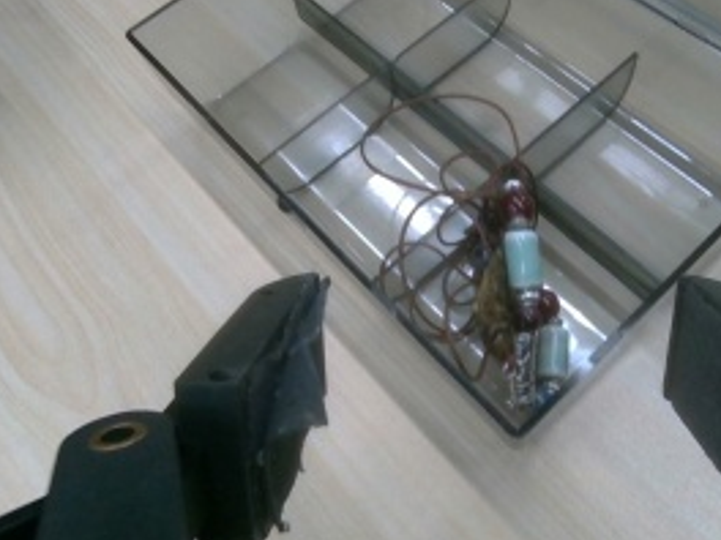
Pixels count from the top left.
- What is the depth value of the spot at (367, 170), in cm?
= 21.8
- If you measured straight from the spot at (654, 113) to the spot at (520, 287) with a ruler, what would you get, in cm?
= 10.1
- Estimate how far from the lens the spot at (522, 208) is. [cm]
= 15.7
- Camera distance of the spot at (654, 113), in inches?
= 8.0
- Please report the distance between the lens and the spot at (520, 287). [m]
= 0.154
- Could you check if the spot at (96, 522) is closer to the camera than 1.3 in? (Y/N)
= N.
